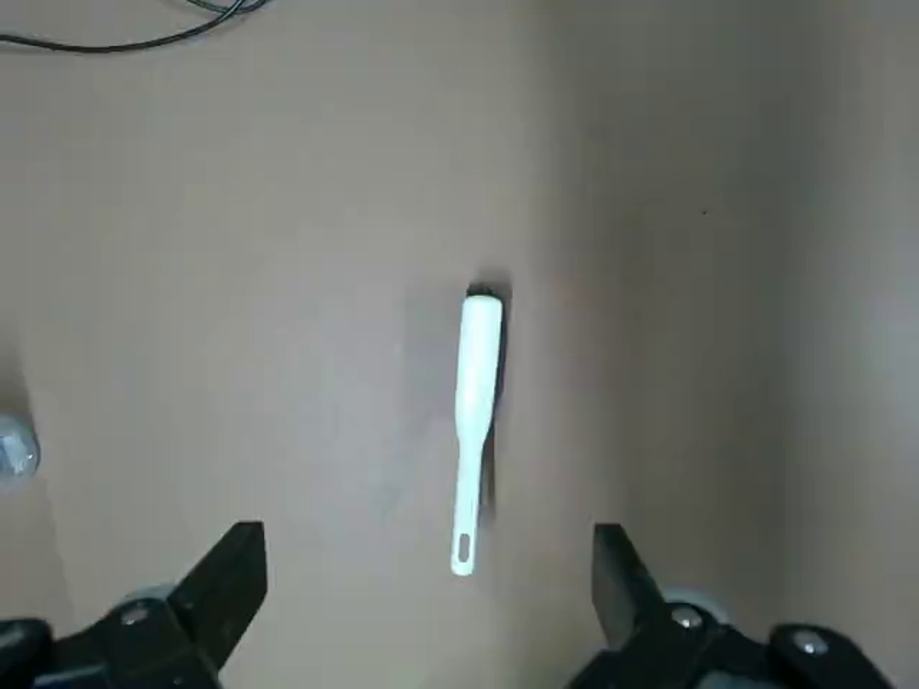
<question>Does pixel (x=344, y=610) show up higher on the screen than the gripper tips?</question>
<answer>No.</answer>
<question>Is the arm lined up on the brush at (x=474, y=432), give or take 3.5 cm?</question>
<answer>No</answer>
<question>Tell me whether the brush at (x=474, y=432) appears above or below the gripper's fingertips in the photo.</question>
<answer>In the photo, the brush at (x=474, y=432) is above the gripper's fingertips.</answer>
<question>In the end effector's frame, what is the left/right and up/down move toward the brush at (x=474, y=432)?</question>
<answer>You'd move 1.4 cm right and 8.1 cm down.</answer>
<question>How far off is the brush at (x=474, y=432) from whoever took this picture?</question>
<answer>Depth: 56.1 cm.</answer>
